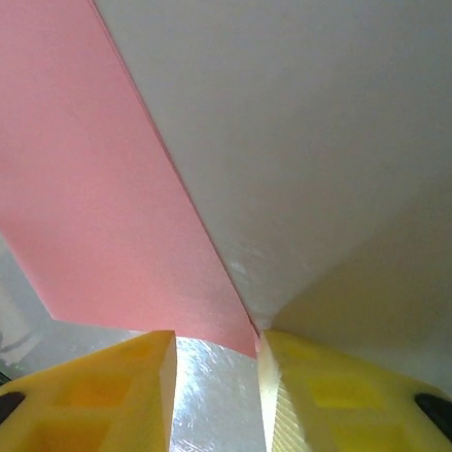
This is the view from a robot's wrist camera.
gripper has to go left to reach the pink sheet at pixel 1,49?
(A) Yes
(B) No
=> (A)
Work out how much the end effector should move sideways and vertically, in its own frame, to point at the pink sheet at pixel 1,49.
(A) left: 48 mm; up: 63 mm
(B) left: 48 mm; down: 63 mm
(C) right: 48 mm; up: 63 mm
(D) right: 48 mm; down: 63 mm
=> (A)
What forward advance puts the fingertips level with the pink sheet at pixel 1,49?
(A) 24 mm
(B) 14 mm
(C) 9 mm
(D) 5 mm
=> (A)
